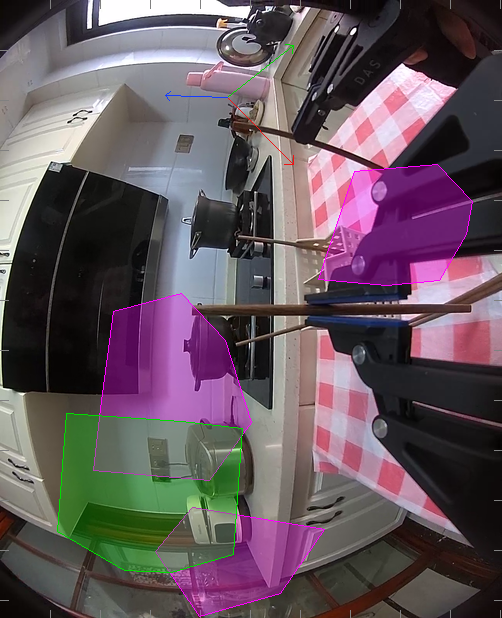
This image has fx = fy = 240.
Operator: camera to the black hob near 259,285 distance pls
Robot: 66.8 centimeters.
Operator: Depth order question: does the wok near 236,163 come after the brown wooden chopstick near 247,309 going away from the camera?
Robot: Yes.
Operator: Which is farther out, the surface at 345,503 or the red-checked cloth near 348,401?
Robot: The surface at 345,503.
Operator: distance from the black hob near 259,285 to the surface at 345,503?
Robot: 76.4 centimeters.
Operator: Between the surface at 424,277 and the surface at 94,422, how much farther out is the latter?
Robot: 58.1 centimeters.
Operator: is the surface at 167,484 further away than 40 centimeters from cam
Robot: Yes.
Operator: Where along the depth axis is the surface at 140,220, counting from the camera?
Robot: 92.4 centimeters.
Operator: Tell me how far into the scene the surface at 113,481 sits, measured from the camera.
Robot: 82.9 centimeters.
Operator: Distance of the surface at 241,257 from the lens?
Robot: 97.3 centimeters.
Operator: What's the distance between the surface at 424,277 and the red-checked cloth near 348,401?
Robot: 28.6 centimeters.
